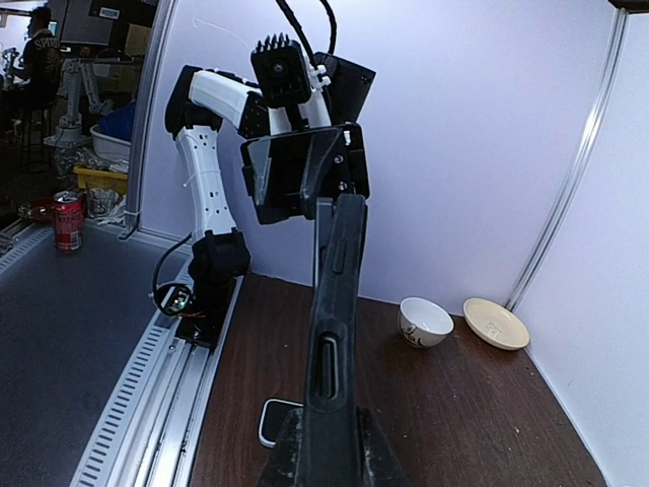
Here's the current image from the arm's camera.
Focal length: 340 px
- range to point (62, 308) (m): 0.441
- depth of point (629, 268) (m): 0.527
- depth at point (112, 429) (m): 0.316
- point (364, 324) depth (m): 0.684
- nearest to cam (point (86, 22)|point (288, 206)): point (288, 206)
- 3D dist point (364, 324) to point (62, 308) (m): 0.568
